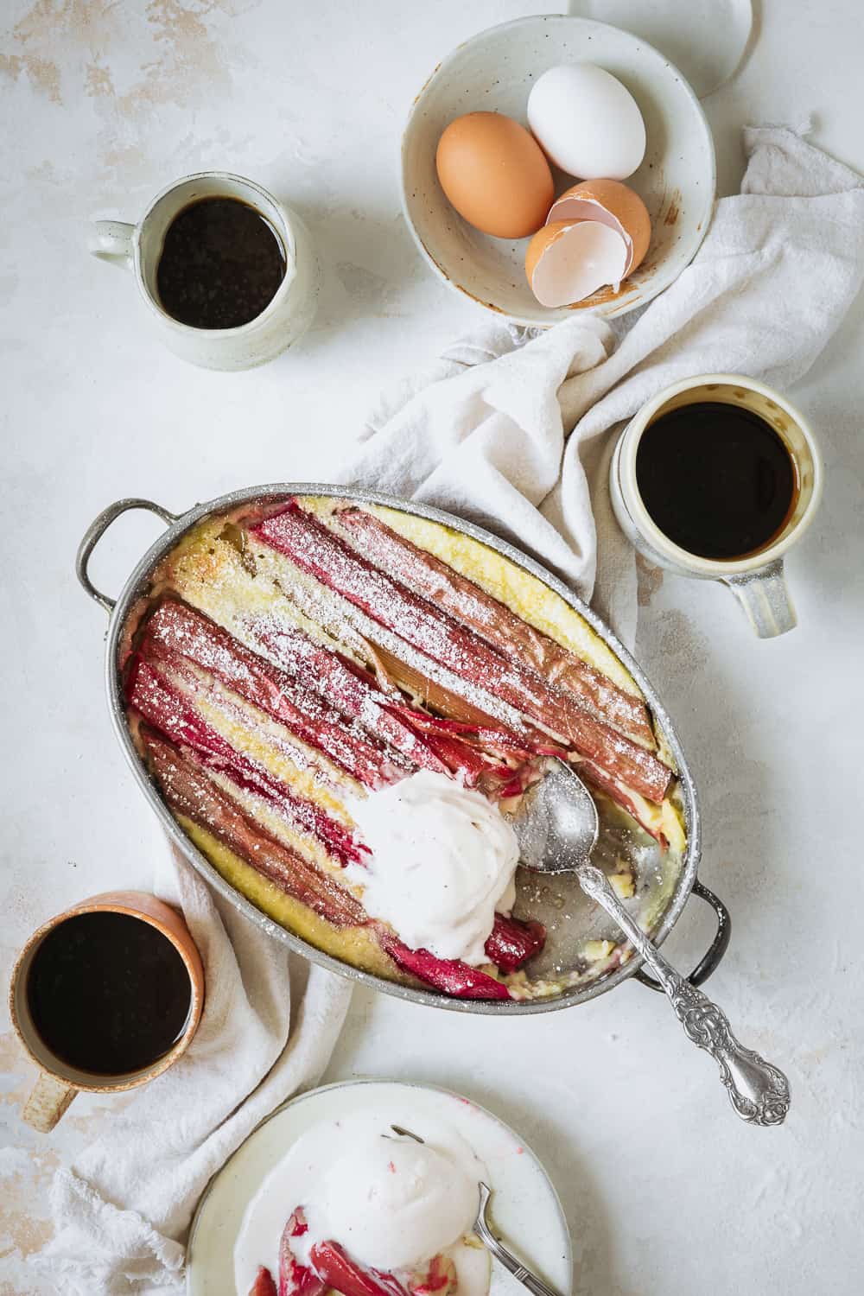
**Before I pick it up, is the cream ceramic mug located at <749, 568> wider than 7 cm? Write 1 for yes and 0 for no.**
1

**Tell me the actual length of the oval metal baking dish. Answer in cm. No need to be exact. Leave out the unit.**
33

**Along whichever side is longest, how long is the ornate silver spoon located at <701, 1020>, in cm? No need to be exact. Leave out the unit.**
18

